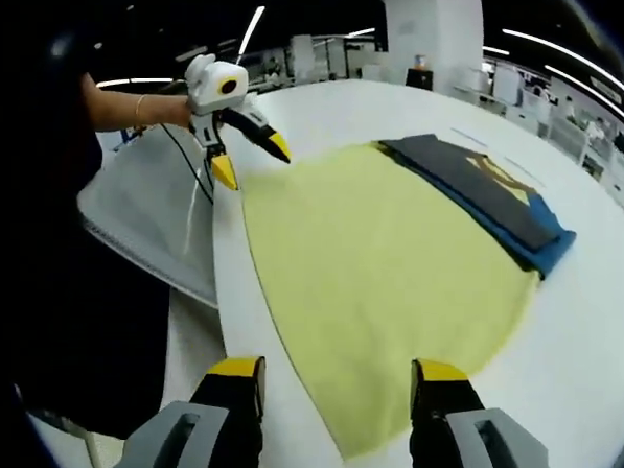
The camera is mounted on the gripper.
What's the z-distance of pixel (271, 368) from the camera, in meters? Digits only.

0.139

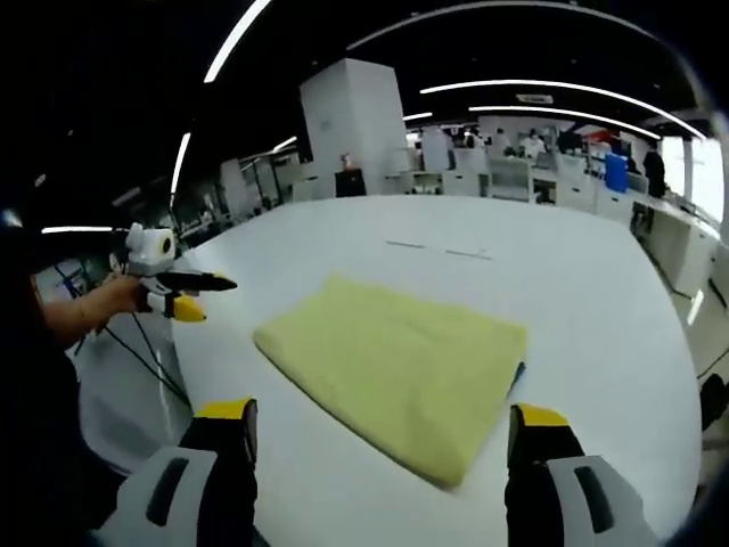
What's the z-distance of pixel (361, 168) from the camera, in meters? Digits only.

2.780

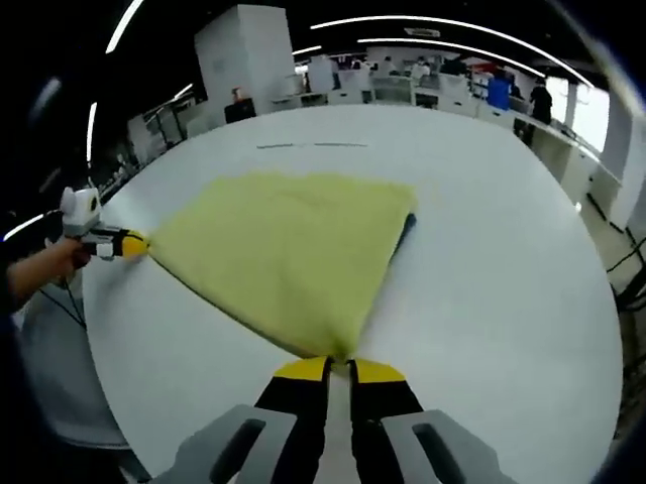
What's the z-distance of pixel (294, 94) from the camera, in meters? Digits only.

2.007

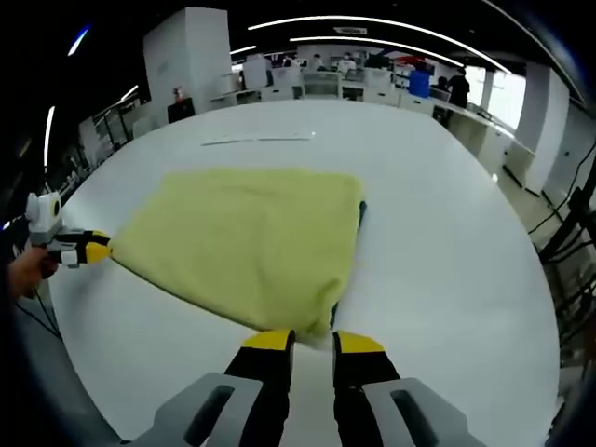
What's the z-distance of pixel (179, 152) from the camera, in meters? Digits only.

0.440

